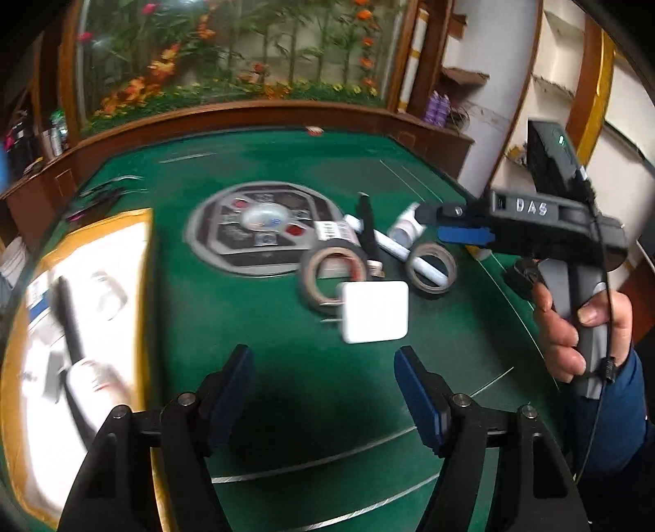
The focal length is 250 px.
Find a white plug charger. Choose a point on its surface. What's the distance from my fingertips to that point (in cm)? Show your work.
Where the fingertips would meet: pixel (323, 348), depth ≈ 13.1 cm
White plug charger: pixel (376, 310), depth ≈ 17.8 cm
Forward = object depth - fingertip depth = 17.8 - 13.1 = 4.7 cm
Right of the fingertips ≈ 3.8 cm
Down from the fingertips ≈ -1.5 cm
Total distance = sqrt(forward^2 + right^2 + down^2) = sqrt(4.7^2 + 3.8^2 + (-1.5)^2) = 6.2 cm
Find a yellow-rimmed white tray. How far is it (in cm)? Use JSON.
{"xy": [147, 287], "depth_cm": 15.8}
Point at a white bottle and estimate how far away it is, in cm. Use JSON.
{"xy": [405, 227], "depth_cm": 26.9}
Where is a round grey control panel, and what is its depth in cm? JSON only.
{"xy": [262, 229], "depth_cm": 27.5}
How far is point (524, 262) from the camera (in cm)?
27.8
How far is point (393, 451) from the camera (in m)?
0.141
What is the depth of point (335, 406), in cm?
16.1
